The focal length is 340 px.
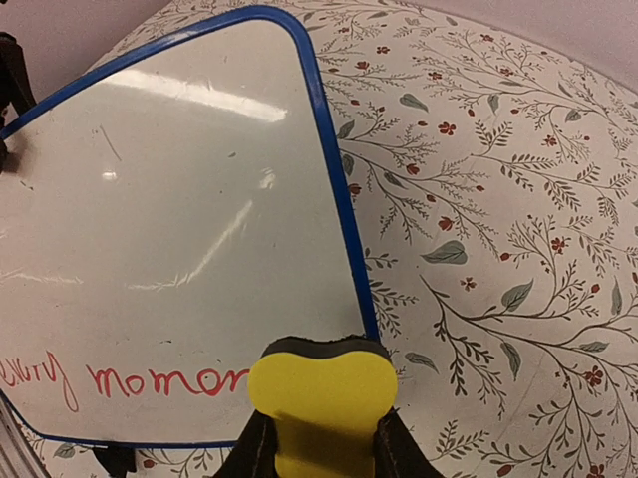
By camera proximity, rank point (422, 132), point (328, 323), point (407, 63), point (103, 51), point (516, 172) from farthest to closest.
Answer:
point (103, 51)
point (407, 63)
point (422, 132)
point (516, 172)
point (328, 323)

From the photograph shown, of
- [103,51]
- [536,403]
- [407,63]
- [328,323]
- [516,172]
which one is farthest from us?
[103,51]

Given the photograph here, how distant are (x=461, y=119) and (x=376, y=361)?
0.280 m

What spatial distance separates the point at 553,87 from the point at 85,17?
775 mm

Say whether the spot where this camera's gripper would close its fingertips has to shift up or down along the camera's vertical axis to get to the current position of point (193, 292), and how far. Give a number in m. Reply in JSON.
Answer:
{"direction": "up", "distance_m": 0.028}

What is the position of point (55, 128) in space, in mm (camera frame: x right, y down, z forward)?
(-121, -49, 116)

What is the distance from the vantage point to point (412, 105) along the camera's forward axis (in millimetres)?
304

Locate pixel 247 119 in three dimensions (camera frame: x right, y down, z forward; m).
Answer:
(-0.027, -0.044, 0.119)

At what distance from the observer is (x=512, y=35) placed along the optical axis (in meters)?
0.352

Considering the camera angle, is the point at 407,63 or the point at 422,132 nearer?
the point at 422,132

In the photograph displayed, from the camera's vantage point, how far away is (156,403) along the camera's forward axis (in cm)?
16.7

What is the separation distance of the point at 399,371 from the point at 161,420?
0.153 m

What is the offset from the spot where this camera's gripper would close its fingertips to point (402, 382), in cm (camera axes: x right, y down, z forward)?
(5.1, 4.1, 10.7)

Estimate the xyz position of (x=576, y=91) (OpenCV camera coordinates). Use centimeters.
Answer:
(30.0, -17.2, 29.5)

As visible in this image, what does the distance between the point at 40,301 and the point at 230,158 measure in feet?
0.493

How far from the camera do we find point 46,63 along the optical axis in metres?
0.424

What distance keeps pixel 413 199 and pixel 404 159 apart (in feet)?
0.132

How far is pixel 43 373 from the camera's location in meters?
0.170

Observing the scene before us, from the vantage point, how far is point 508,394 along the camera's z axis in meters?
0.185

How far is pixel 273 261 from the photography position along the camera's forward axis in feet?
0.454

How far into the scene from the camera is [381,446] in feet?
0.239

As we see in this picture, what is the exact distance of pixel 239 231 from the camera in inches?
5.29

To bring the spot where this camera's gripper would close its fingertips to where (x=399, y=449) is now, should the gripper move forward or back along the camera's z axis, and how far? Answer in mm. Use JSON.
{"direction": "back", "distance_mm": 27}

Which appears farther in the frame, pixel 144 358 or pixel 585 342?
pixel 585 342

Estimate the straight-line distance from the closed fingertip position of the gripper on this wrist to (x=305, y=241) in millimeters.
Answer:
66

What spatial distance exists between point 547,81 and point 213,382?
0.434 metres

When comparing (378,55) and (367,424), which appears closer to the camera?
(367,424)
